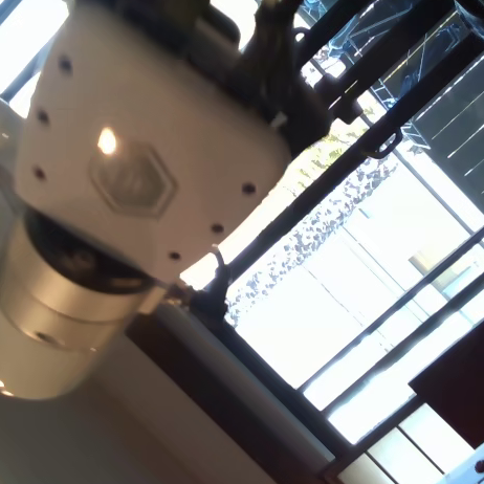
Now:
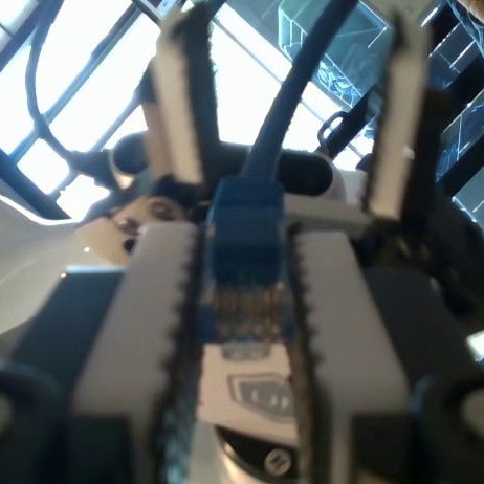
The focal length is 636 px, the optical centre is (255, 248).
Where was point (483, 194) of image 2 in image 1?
[443, 122]
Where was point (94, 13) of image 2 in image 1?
out of view
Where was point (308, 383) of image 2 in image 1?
on the gripper
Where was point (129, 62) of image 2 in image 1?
out of view
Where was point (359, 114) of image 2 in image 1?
[322, 32]
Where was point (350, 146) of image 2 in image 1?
[312, 65]
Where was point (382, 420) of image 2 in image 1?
on the gripper
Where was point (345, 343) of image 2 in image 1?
moved
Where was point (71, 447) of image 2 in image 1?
on the gripper
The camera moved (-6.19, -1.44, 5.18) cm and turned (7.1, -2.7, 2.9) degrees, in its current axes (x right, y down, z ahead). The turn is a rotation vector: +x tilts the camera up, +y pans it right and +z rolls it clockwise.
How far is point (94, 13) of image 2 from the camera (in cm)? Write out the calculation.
In image 1: out of view, so can't triangulate
Depth by eye ≈ 237.8 cm
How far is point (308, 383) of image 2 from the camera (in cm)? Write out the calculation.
In image 1: it moves with the camera, so can't triangulate
Depth by eye ≈ 8.2 cm
